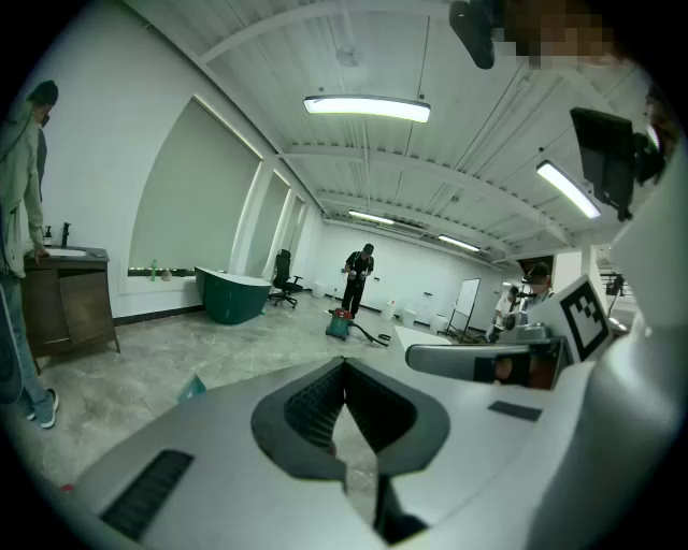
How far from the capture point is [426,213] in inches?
143.83

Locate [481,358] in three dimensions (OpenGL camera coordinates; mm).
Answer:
(101, -59, -91)

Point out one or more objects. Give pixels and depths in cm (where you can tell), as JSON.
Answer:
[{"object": "vacuum", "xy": [340, 321], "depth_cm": 252.5}, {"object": "teal dustpan", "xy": [194, 386]}, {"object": "marble floor", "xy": [161, 361]}]

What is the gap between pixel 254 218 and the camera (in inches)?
100.75

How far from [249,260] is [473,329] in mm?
7104

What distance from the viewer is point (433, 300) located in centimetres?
507.6

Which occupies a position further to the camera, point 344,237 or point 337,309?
point 344,237

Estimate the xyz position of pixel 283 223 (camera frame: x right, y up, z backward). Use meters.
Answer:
(-1.404, 1.253, -3.521)

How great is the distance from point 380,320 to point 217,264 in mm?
4058

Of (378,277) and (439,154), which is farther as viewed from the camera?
(378,277)

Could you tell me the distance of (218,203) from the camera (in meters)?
1.913

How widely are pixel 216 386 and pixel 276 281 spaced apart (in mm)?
2612

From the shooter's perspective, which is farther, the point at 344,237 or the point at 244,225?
the point at 344,237

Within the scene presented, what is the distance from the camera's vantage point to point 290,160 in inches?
102.77

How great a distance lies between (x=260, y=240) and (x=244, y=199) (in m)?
0.907

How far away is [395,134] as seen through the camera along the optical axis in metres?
1.685

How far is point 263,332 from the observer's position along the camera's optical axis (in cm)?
202.1

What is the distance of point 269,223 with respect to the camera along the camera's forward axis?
3159 mm
